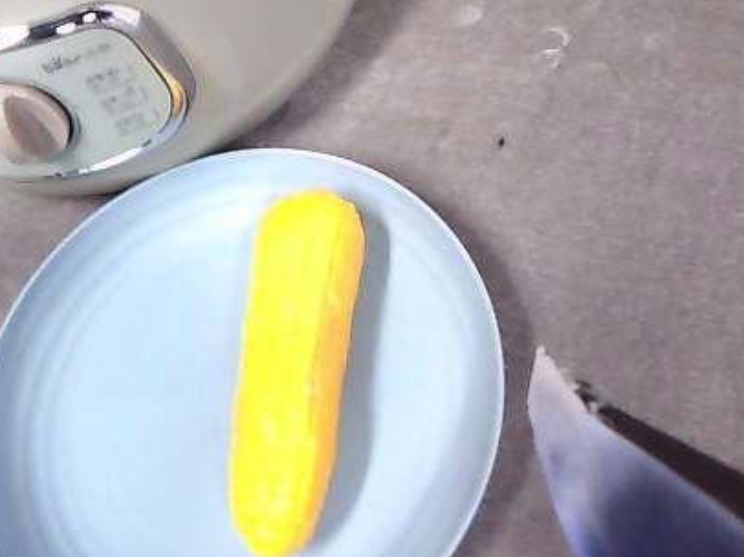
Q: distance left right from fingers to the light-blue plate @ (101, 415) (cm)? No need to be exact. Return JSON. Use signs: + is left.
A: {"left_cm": 6}
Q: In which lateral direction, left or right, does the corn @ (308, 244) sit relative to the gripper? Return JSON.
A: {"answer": "right"}
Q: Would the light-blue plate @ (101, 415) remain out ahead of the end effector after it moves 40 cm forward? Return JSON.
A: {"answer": false}
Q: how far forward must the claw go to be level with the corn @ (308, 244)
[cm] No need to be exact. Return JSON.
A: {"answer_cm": 16}
